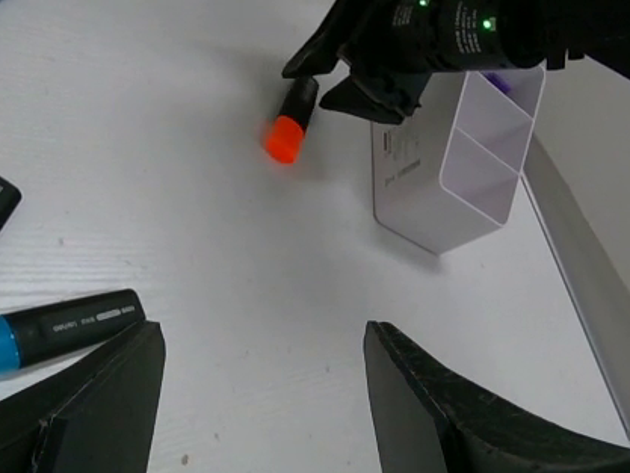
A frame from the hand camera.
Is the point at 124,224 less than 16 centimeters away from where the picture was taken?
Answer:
Nope
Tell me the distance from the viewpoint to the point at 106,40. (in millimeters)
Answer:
397 millimeters
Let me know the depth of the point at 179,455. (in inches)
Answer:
12.2 inches
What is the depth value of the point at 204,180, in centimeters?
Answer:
40.5 centimeters
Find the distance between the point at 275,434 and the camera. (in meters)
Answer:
0.357 meters
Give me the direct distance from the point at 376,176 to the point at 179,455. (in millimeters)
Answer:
319 millimeters
